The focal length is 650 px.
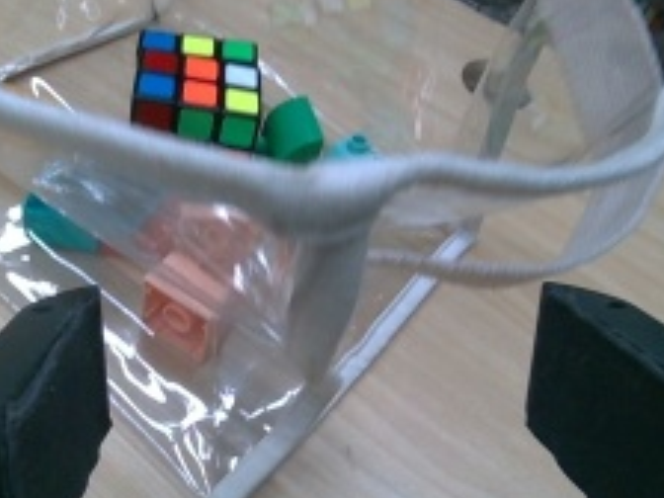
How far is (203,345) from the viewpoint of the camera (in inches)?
9.77

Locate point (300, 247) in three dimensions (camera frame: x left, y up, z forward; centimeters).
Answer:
(0.4, 0.0, 8.9)

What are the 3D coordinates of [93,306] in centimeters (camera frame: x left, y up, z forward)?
(3.5, -0.8, 9.0)

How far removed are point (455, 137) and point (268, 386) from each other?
21.5 cm

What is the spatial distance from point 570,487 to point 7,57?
0.350 m

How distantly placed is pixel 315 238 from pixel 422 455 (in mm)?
193

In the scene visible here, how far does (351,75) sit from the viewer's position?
0.418 meters

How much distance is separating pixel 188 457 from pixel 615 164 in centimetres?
17.6

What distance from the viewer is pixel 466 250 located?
33.6 centimetres

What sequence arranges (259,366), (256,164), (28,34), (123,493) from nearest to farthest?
1. (256,164)
2. (123,493)
3. (259,366)
4. (28,34)

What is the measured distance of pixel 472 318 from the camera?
310 millimetres

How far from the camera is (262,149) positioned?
31.0 centimetres

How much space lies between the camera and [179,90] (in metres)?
0.272

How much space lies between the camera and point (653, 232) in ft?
1.284

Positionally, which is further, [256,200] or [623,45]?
[623,45]

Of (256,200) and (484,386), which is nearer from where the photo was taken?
(256,200)

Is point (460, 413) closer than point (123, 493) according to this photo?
No

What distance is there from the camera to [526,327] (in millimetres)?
316

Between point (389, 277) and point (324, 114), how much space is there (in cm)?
12.2

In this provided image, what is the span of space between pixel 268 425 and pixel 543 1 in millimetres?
173

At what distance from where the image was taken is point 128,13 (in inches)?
15.65

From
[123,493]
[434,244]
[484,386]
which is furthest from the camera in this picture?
[434,244]

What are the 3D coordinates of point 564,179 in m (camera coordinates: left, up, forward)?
(-0.036, 0.011, 0.106)
